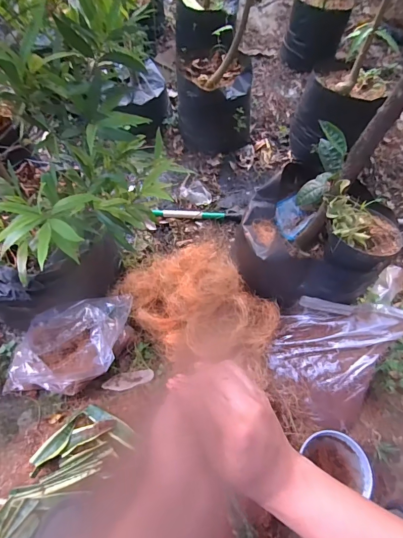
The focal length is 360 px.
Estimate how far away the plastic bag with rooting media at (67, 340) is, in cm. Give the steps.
Endpoints: (3, 392), (131, 298)
True size: about 38.0 cm
Size in the image = sqrt((131 - 3)^2 + (392 - 298)^2) = 159 px
Depth = focal length * true size / size in the image = 360 * 38.0 / 159 = 86.0 cm
